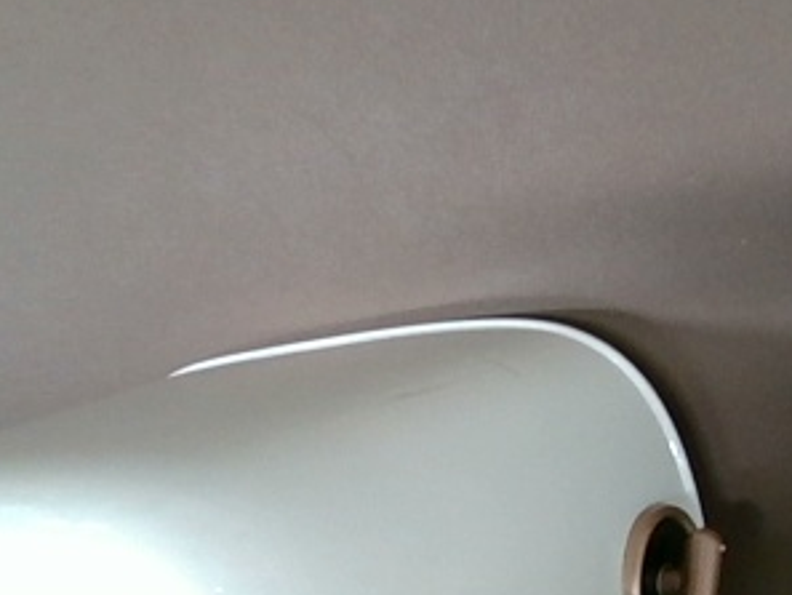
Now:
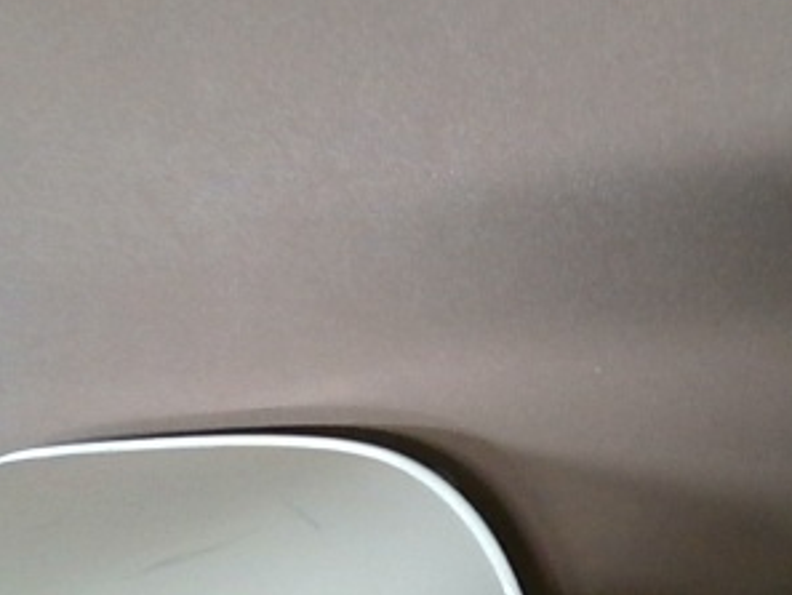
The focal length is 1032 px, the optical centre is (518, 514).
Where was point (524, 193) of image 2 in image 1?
[677, 91]
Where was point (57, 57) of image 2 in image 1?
[236, 5]
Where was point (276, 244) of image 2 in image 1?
[443, 156]
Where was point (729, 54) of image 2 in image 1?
out of view
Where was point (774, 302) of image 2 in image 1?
out of view
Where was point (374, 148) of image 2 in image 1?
[538, 62]
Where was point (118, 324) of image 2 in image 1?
[289, 243]
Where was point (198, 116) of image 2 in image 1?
[372, 47]
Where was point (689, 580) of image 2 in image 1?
out of view
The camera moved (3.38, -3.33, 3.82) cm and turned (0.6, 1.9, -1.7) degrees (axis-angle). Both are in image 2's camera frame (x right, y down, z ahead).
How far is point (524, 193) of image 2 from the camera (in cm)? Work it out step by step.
In image 1: (677, 91)
Lens distortion: small
With the camera's turn undone = (677, 91) rotated by (-0.6, -1.9, 1.7) degrees = (654, 110)
Parallax in x = 654 − 524 = 130 px
Pixels from centre = 654 − 518 = 136 px
Depth = (focal length × move right − pixels from centre × move ahead) / parallax = (1032 × 3.38 − 136 × 3.82) / 130 = (3488.16 − 519.52) / 130 = 2968.64 / 130 = 22.8 cm
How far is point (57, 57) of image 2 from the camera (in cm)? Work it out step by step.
In image 1: (236, 5)
Lens distortion: small
With the camera's turn undone = (236, 5) rotated by (-0.6, -1.9, 1.7) degrees = (216, 5)
Parallax in x = 216 − 57 = 159 px
Pixels from centre = 216 − 518 = -302 px
Depth = (focal length × move right − pixels from centre × move ahead) / parallax = (1032 × 3.38 − (-302) × 3.82) / 159 = (3488.16 − (-1153.64)) / 159 = 4641.8 / 159 = 29.2 cm
